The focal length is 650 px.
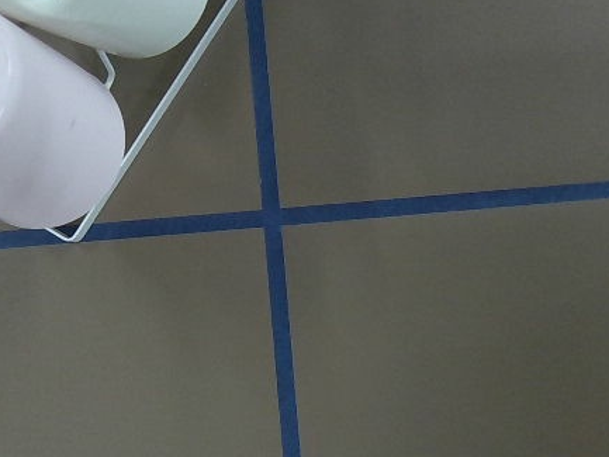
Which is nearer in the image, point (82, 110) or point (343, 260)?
point (82, 110)

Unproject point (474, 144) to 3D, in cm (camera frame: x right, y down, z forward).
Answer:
(9.6, -4.8, 38.2)

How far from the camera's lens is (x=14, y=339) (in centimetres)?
35.6

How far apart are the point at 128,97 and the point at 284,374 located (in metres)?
0.18

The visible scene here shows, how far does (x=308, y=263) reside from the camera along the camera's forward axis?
0.37 m

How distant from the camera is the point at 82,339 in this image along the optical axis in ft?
1.18

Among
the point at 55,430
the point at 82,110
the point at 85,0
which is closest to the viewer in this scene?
the point at 85,0

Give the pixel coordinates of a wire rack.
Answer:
(175, 82)

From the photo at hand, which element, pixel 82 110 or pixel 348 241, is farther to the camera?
pixel 348 241

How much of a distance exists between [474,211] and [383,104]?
80mm

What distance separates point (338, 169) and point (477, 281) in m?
0.10

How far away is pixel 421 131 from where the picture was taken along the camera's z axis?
0.38 meters

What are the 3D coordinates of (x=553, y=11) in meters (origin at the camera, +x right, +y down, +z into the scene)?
(0.141, -0.123, 0.389)

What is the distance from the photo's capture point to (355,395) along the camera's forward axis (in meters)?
0.37

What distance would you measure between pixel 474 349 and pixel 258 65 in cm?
20.2

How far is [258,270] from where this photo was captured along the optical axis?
36.9 cm

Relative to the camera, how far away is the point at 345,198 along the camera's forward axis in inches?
14.75

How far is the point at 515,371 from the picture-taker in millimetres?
376
